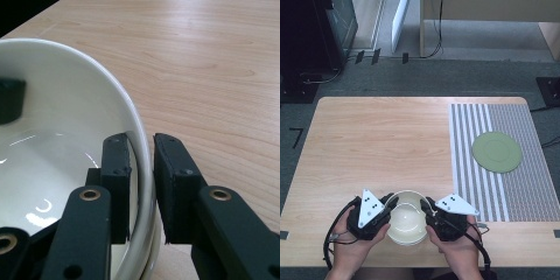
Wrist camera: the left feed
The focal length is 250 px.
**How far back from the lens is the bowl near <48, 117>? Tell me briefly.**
Estimated at 5.8 in.

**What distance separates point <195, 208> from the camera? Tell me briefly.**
Somewhere near 2.8 in.

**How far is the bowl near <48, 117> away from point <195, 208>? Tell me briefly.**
About 4.3 in, straight-line.

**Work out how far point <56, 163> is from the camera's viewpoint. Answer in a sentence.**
It's about 6.3 in away.

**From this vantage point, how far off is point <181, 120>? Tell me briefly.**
Estimated at 9.9 in.

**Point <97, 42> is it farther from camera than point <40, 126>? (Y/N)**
Y

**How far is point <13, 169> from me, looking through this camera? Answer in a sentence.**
Its depth is about 6.3 in.

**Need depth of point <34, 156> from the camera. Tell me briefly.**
Approximately 6.3 in.

